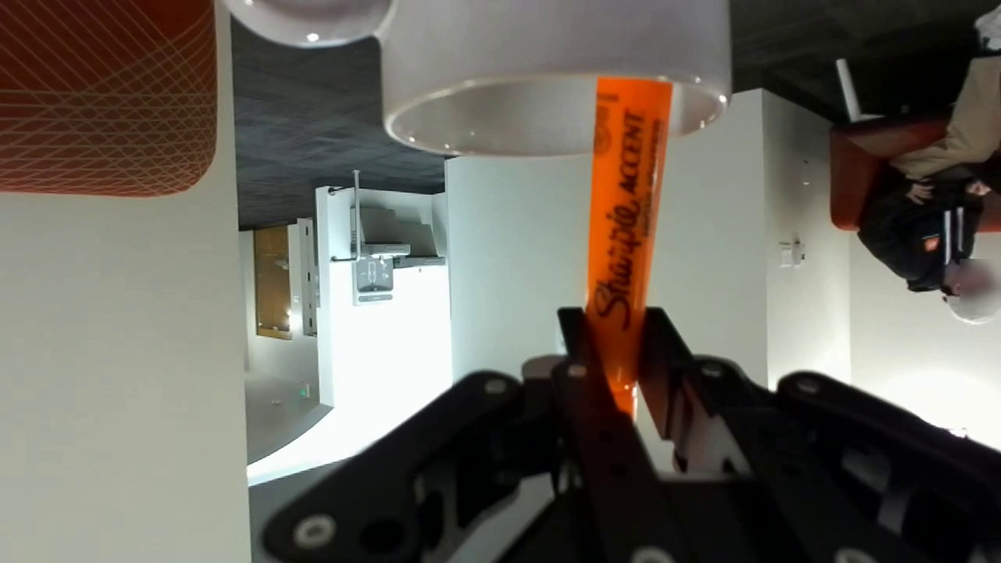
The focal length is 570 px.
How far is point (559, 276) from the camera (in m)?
3.855
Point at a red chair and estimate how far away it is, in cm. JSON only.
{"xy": [848, 181], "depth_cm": 281.4}
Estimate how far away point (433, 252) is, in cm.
587.7
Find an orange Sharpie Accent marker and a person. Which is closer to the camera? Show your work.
Orange Sharpie Accent marker: pixel (627, 203), depth ≈ 14.3 cm
Person: pixel (903, 243), depth ≈ 282.7 cm
Compare the depths: 14.3 < 282.7
Answer: orange Sharpie Accent marker
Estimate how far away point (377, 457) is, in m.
0.098
